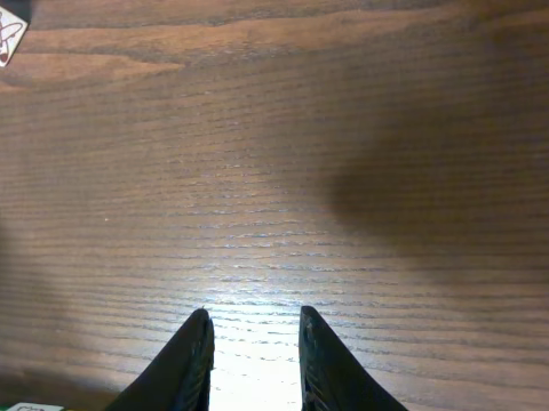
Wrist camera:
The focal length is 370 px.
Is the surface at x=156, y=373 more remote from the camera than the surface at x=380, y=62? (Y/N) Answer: N
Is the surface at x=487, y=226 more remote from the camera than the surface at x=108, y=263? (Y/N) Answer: N
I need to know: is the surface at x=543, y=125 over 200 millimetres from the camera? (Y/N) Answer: N
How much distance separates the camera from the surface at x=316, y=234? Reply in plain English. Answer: The camera is 174 millimetres from the surface at x=316, y=234.
